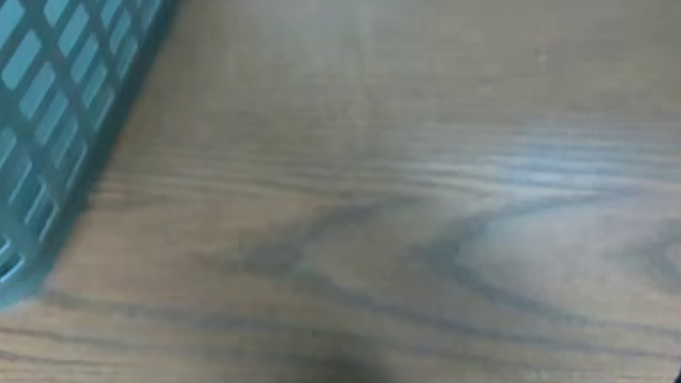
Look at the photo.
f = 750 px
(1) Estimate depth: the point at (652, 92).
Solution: Around 45.2 cm
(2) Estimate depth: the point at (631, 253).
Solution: Around 40.7 cm
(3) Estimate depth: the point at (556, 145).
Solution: Around 43.8 cm
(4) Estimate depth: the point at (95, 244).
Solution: Around 41.9 cm
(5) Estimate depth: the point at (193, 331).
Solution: Around 39.6 cm
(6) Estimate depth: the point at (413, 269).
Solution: Around 40.8 cm
